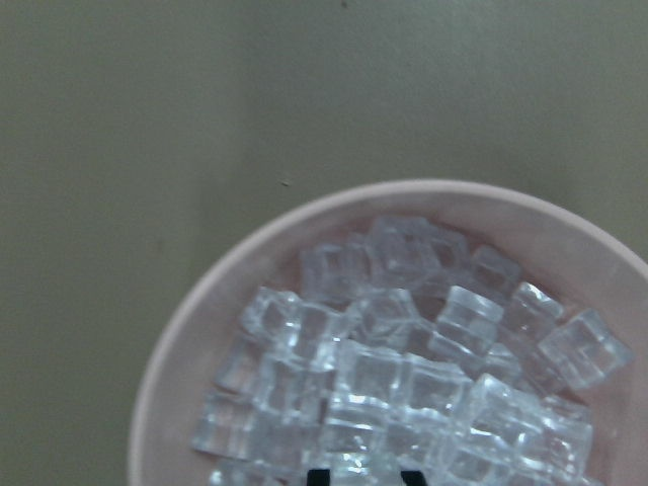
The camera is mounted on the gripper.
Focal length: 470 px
Of the point at (236,182) and the point at (565,350), the lower depth value goes to the point at (565,350).
The 3D distance between the point at (39,234) and the point at (72,413) comes to 10.2 centimeters.
The estimated depth of the point at (72,413) from the camera is 26.1 centimeters.
Straight-line distance, the point at (377,230) to the point at (236,182): 9.9 centimeters.
The picture puts the point at (39,234) at a depth of 25.6 centimeters.
